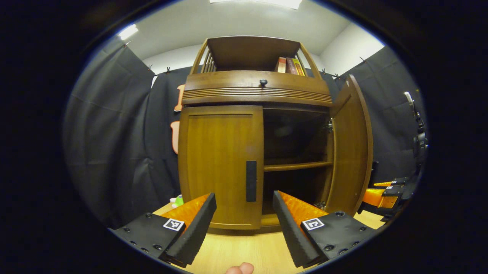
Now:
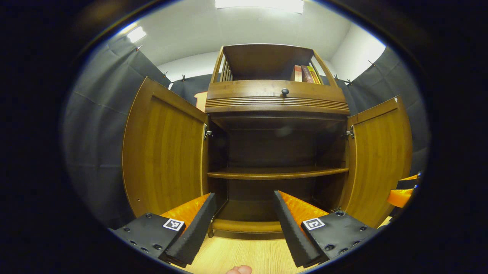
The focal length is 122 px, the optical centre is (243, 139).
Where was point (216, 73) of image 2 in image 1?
[197, 65]
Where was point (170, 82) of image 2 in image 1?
[155, 75]
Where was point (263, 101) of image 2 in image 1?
[240, 91]
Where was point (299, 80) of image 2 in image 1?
[282, 71]
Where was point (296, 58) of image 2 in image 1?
[281, 50]
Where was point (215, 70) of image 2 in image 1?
[196, 61]
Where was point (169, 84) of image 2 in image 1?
[153, 77]
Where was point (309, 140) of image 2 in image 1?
[292, 132]
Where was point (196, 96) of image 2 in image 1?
[179, 87]
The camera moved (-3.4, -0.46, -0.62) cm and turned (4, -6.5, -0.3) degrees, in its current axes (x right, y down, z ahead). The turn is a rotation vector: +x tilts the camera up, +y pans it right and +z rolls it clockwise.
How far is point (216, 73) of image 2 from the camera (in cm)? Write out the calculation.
Match in image 1: (197, 65)
Lens distortion: too large to triangulate
Depth by eye ≈ 50.5 cm
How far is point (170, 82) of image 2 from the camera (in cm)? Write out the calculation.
Match in image 1: (155, 75)
Lens distortion: too large to triangulate
Depth by eye ≈ 112.4 cm
